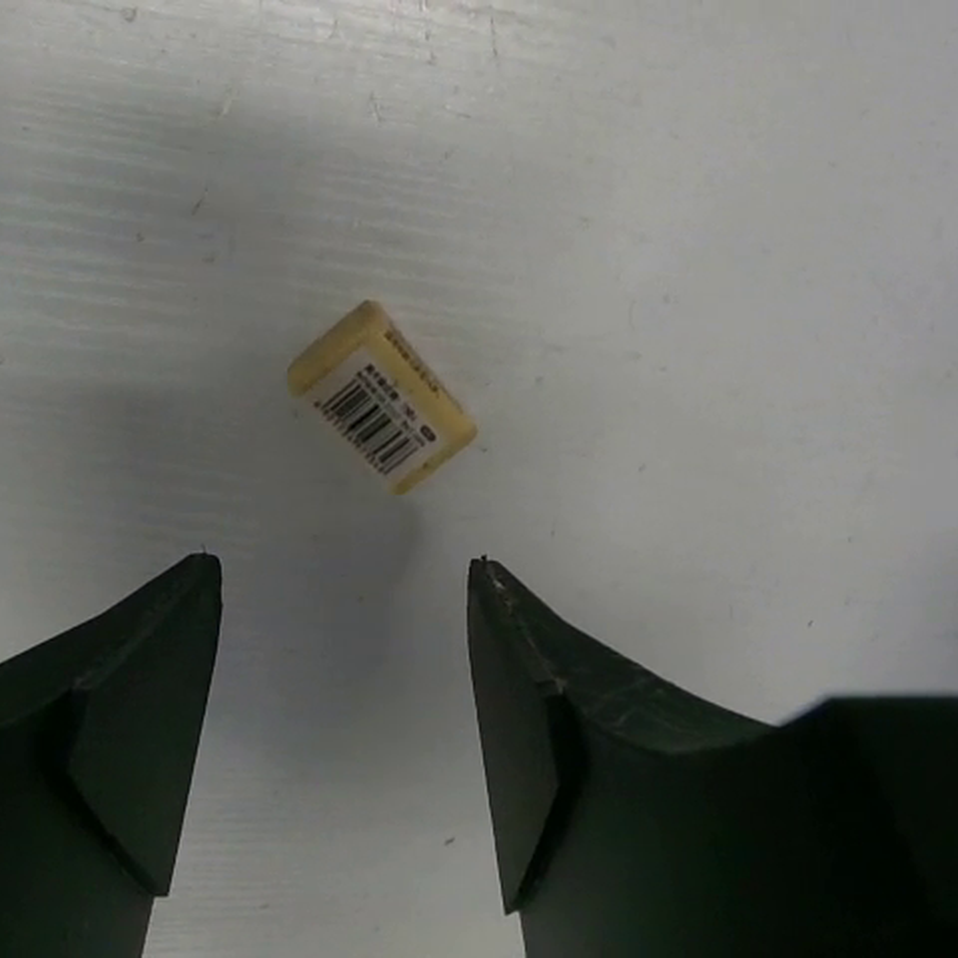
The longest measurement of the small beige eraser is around 0.03 meters.
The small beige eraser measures 0.02 meters across.
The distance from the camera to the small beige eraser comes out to 0.15 meters.
